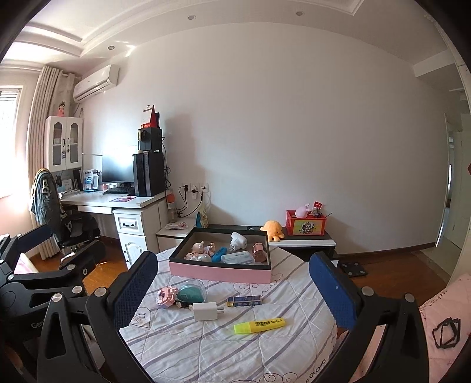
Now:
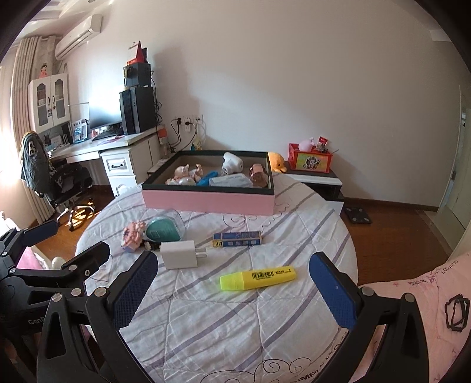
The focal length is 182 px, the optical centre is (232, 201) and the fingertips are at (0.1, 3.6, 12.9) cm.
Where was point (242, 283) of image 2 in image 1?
[249, 329]
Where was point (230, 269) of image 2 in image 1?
[241, 320]
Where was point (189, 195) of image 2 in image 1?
[206, 268]
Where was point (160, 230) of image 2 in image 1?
[188, 294]
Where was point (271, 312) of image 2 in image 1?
[269, 346]
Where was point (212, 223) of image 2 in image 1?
[225, 289]
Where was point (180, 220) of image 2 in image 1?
[203, 287]
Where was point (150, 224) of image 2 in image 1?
[181, 290]
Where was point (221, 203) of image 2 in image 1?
[231, 275]
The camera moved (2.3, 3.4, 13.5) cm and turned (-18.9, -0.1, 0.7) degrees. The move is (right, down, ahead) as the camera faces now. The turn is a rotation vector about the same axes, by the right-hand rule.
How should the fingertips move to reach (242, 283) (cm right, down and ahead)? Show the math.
In image 1: (249, 329)
Lens distortion: too large to triangulate
Depth by eye ≈ 21.4 cm
Right of the camera ≈ 1.2 cm
Down from the camera ≈ 10.4 cm
From the fingertips = (right, down, depth) - fingertips = (1.2, 10.4, 21.4) - (0.1, 3.6, 12.9) = (1.1, 6.8, 8.5) cm
Between the fingers? no
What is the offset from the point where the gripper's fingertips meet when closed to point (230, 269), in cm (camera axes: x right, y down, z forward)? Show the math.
In image 1: (241, 320)
Lens distortion: too large to triangulate
Depth by eye ≈ 24.7 cm
Right of the camera ≈ -0.2 cm
Down from the camera ≈ 9.7 cm
From the fingertips = (right, down, depth) - fingertips = (-0.2, 9.7, 24.7) - (0.1, 3.6, 12.9) = (-0.3, 6.1, 11.8) cm
Between the fingers? no
